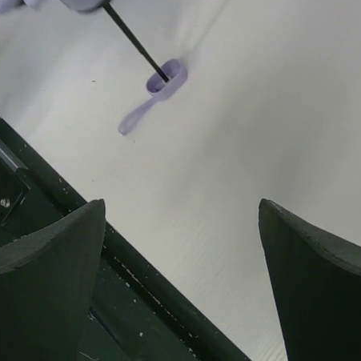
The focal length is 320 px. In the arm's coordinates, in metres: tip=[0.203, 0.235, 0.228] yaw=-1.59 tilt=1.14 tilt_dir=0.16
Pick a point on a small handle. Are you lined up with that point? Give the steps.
Small handle: at (135, 117)
Where the gripper would land if lowered straight down: (255, 226)
Gap right in the picture ≈ -0.151 m
Gap up in the picture ≈ 0.146 m
Picture right, in the arm's axes = (cos(yaw), sin(yaw)) = (cos(-1.59), sin(-1.59)) = (-0.019, -1.000)
Picture up, in the arm's axes = (-sin(yaw), cos(yaw)) = (1.000, -0.019)
Move = gap right × picture right + gap up × picture up = -0.151 × (-0.019, -1.000) + 0.146 × (1.000, -0.019) = (0.149, 0.148) m
New position = tip + move = (0.203, 0.235) + (0.149, 0.148) = (0.352, 0.383) m
Length of the move = √(0.149² + 0.148²) = 0.210 m
Lined up (within 0.02 m)? 0.210 ≥ 0.02, so no
